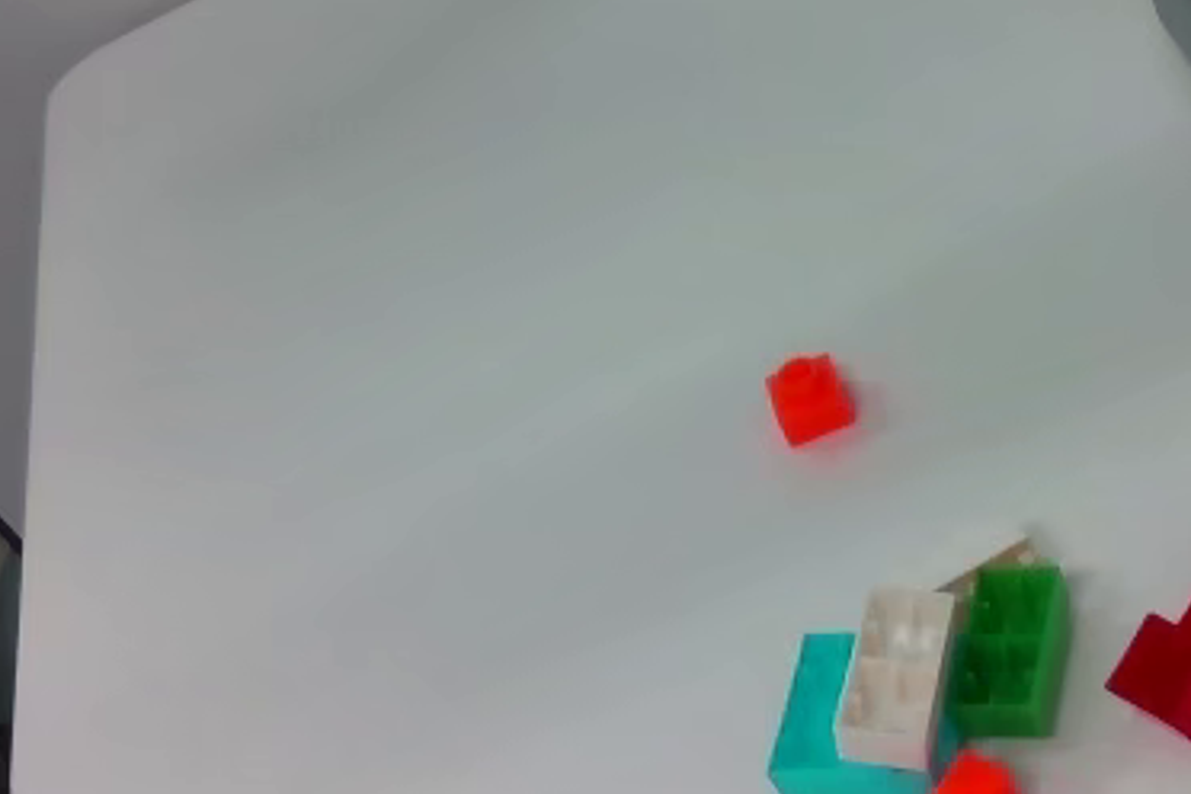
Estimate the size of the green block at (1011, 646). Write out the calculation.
Real size: about 3.2 cm
Endpoints: (997, 733), (1025, 569)
Size in pixels = sqrt((1025 - 997)^2 + (733 - 569)^2) = 166 px
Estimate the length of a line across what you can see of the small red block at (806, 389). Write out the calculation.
Real size: about 1.8 cm
Endpoints: (794, 359), (825, 433)
Size in pixels = sqrt((825 - 794)^2 + (433 - 359)^2) = 80 px
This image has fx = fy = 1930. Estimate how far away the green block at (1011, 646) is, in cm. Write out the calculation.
Distance = focal length * real size / size in pixels = 1930 * 3.2 / 166 = 37.2 cm
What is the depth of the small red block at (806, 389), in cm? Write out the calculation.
Distance = focal length * real size / size in pixels = 1930 * 1.8 / 80 = 43.4 cm
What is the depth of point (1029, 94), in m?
0.483
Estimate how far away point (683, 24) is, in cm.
57.6
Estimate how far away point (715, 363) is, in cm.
45.8
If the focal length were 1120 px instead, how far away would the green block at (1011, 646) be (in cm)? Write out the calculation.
Distance = focal length * real size / size in pixels = 1120 * 3.2 / 166 = 21.6 cm
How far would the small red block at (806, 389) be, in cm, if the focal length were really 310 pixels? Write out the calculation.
Distance = focal length * real size / size in pixels = 310 * 1.8 / 80 = 7.0 cm
